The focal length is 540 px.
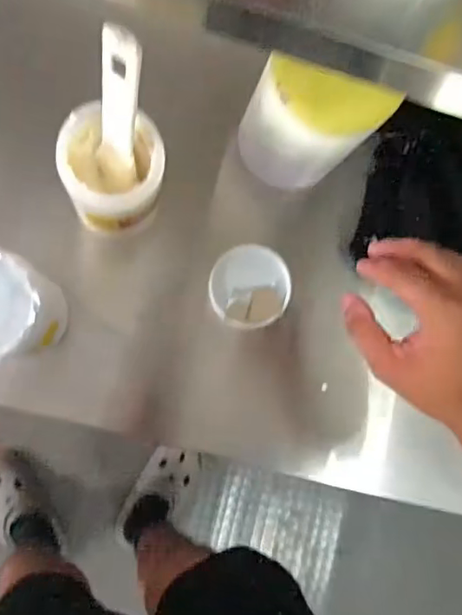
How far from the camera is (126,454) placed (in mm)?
1316

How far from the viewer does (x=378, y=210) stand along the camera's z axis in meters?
0.688

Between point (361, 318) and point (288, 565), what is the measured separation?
48.27 inches

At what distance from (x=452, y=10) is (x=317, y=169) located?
0.204 metres

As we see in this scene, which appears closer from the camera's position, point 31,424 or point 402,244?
point 402,244

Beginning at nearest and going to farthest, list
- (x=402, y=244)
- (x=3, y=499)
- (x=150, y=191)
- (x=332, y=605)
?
1. (x=402, y=244)
2. (x=150, y=191)
3. (x=3, y=499)
4. (x=332, y=605)

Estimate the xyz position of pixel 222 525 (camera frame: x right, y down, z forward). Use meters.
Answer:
(-0.025, 0.544, 1.371)

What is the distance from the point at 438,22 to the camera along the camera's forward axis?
0.434 m

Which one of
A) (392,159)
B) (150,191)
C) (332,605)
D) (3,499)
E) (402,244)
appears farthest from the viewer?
(332,605)

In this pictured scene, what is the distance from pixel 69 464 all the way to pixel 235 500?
0.419 m

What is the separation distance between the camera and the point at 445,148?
63.0 cm

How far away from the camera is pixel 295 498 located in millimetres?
1402

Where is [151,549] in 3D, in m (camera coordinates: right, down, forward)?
(-0.158, 0.473, 1.070)

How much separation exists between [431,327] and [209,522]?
3.682 feet

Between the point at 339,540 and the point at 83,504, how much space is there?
25.77 inches

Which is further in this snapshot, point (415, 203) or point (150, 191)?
point (415, 203)

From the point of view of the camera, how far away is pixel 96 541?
4.259 ft

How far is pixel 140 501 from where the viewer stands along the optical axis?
1310mm

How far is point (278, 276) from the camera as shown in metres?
0.629

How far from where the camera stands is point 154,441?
1316 millimetres

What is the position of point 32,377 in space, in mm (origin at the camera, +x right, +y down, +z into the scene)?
(-465, 162, 1248)

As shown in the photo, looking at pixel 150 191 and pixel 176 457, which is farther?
pixel 176 457

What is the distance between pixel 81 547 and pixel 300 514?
1.799ft
